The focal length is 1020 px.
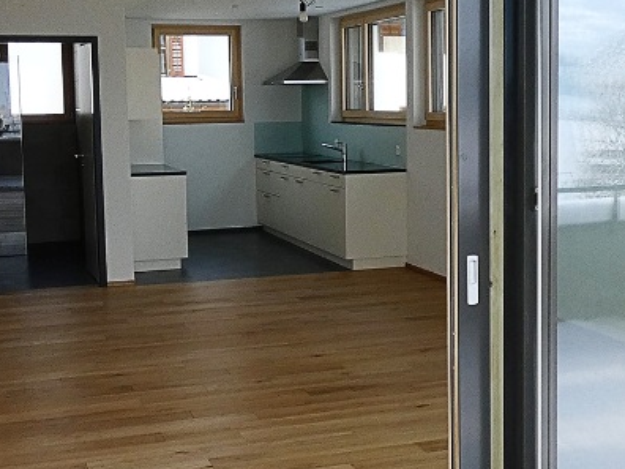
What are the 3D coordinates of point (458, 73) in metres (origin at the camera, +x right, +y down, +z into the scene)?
(0.41, -0.45, 2.77)

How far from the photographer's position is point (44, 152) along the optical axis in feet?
28.0

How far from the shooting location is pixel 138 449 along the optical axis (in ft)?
14.2

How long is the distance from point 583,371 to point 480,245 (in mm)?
471

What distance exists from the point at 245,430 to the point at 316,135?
619 centimetres

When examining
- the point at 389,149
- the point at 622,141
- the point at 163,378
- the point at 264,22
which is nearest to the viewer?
the point at 622,141

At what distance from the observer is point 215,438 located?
174 inches

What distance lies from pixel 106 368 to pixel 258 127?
17.9 ft

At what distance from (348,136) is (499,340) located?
22.4 ft

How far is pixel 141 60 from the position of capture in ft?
30.0

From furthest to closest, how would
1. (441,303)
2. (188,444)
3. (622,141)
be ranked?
(441,303)
(188,444)
(622,141)

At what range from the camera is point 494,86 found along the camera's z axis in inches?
110

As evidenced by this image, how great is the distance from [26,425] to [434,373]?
6.65ft

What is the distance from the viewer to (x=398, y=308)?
6859 millimetres

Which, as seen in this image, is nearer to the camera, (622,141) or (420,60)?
(622,141)

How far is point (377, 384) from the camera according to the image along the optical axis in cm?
515

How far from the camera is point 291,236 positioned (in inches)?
381

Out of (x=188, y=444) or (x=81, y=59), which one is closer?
(x=188, y=444)

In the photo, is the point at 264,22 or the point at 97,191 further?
the point at 264,22

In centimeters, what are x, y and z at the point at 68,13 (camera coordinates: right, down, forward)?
(-177, -161, 740)

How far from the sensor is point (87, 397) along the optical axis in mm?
5063

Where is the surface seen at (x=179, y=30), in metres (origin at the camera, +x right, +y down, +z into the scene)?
(-1.35, -2.07, 10.29)

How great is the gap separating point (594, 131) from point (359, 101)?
6.83 meters
